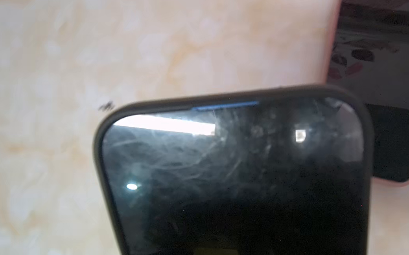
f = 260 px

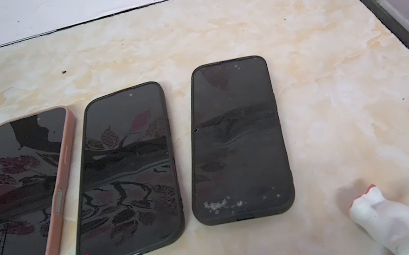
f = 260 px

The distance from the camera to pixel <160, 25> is 13.8 in.
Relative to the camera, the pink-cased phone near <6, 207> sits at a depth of 8.9 in.
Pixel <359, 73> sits 9.1 in from the camera.
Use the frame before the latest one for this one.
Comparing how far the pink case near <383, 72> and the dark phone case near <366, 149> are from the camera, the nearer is the dark phone case.
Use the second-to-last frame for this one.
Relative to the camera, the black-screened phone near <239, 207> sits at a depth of 2.7 in.
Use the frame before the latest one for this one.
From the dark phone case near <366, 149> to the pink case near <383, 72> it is 5.8 in.
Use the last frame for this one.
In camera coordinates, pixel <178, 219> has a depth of 7.3 in.
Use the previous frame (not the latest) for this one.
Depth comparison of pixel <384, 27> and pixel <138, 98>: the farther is pixel <138, 98>.
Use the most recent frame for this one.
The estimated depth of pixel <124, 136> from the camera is 9.4 in.
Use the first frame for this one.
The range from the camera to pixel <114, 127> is 2.8 in.
